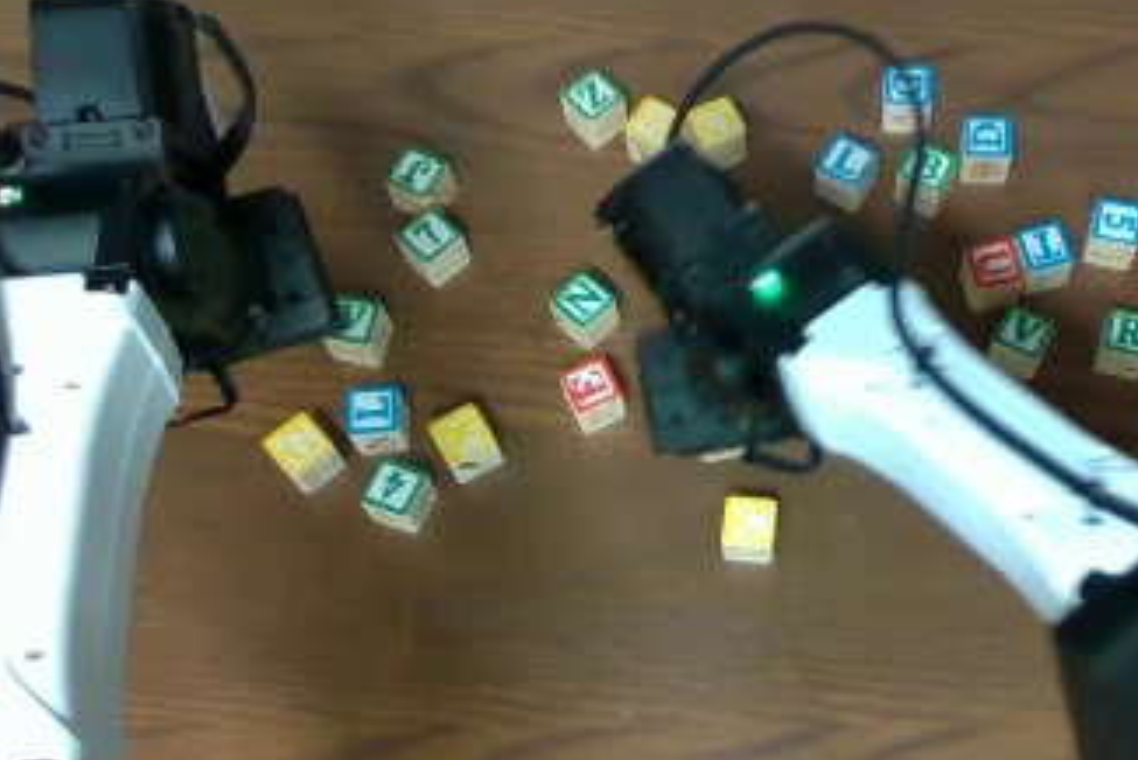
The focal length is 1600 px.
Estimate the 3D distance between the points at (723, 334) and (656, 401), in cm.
16.8
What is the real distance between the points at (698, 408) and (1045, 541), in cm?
31.7
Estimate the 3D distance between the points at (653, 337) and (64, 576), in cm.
41.3
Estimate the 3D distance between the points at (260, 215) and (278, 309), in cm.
4.2
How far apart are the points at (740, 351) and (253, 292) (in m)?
0.212
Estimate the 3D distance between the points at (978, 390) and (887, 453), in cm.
4.9
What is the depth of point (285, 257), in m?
0.709
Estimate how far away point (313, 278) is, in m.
0.711
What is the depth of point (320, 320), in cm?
71.2
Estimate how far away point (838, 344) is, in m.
0.630
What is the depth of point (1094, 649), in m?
0.513
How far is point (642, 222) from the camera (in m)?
0.730
